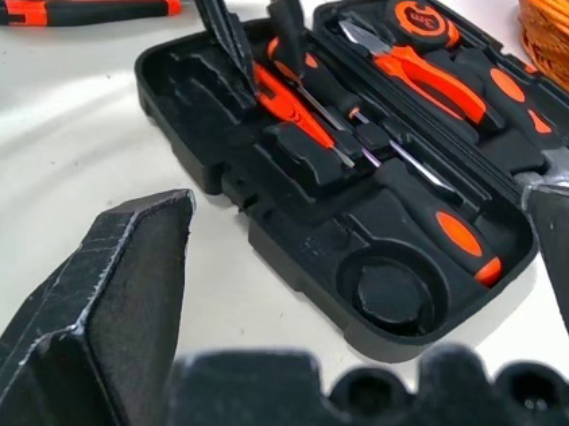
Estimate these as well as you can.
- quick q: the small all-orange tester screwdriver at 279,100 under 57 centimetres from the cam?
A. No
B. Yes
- B
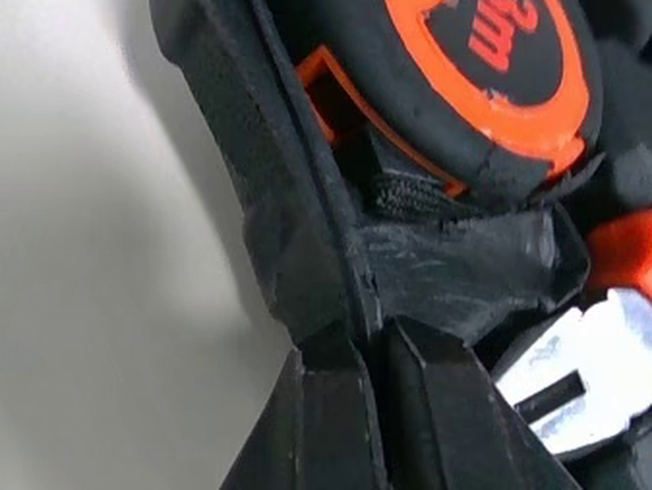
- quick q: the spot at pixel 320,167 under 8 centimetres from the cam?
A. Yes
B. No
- B
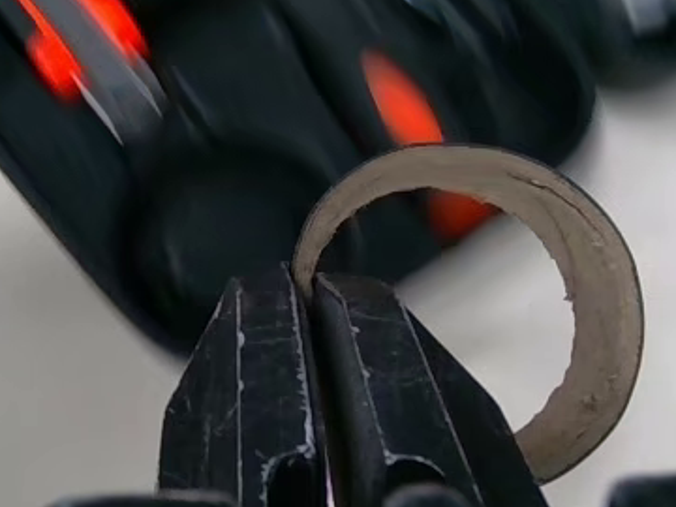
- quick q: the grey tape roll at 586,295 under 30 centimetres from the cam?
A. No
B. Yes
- B
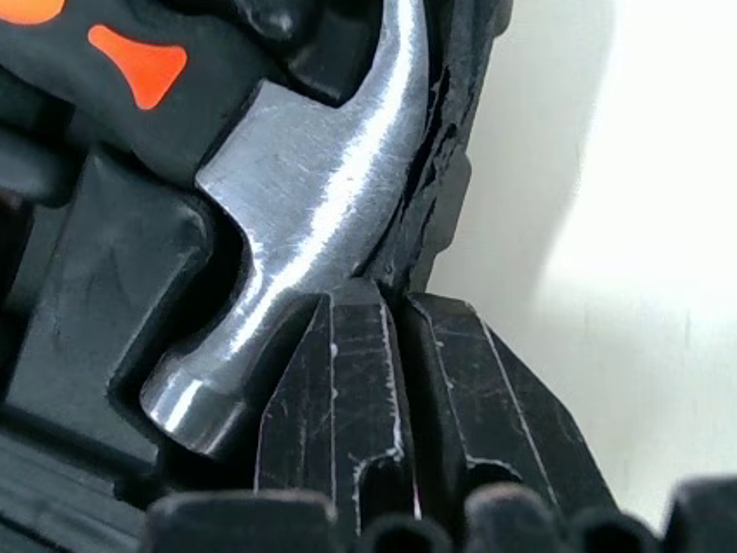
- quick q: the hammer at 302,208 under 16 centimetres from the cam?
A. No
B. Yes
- B
